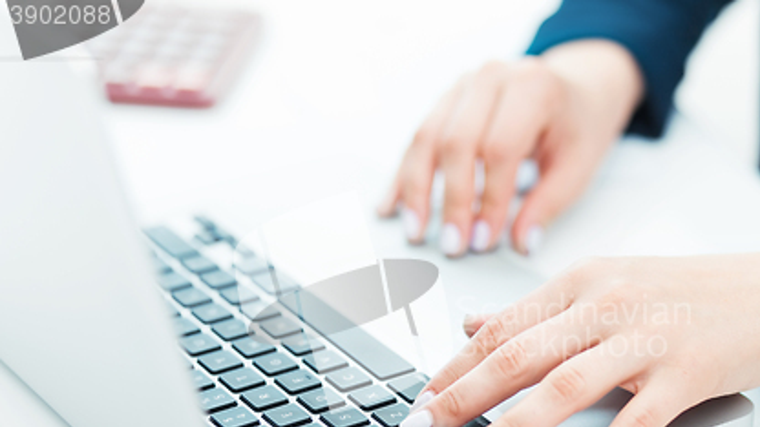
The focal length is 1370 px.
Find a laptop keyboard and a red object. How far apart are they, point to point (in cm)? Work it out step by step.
Laptop keyboard: pixel (293, 385), depth ≈ 60.1 cm
Red object: pixel (174, 55), depth ≈ 94.1 cm
Difference across the image ≈ 24.0 cm
Depth difference = 94.1 − 60.1 = 34.0 cm
Distance = √(difference across the image² + depth difference²) = √(24.0² + 34.0²) = 41.6 cm
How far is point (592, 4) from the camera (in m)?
0.929
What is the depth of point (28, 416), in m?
0.530
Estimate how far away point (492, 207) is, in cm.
76.9
